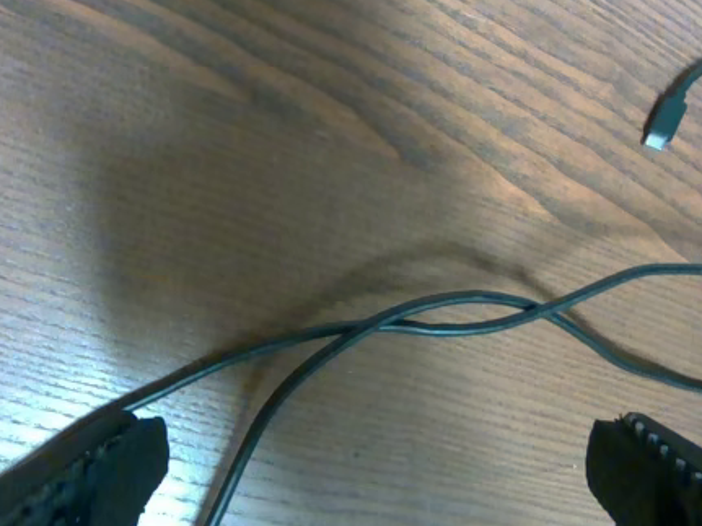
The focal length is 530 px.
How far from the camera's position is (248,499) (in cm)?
19.0

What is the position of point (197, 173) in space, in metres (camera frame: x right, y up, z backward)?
(-0.053, 0.031, -0.186)

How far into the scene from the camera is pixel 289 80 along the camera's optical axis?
195 mm

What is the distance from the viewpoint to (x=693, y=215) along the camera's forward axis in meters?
0.251

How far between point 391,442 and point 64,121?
0.529 feet

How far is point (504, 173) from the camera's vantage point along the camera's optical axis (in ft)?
0.724

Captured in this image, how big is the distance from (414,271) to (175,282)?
0.291ft

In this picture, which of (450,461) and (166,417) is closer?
(166,417)

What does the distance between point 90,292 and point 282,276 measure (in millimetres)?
63

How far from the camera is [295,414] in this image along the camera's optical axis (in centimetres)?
19.5

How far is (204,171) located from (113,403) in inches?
3.26

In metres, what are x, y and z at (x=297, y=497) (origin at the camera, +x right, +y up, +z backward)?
(-0.019, -0.086, -0.195)

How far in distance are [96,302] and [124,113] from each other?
0.063 meters

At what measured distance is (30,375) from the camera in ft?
0.563

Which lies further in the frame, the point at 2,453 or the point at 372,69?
the point at 372,69

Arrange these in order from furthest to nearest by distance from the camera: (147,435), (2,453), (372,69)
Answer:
(372,69), (2,453), (147,435)

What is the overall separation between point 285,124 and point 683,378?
222 mm

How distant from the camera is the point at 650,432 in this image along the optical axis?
0.079 m

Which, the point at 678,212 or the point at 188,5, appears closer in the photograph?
the point at 188,5

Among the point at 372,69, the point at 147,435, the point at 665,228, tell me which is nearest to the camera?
the point at 147,435

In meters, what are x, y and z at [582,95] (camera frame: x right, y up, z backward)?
(0.105, 0.076, -0.233)

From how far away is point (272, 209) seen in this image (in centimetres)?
19.3

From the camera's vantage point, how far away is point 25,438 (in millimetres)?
171
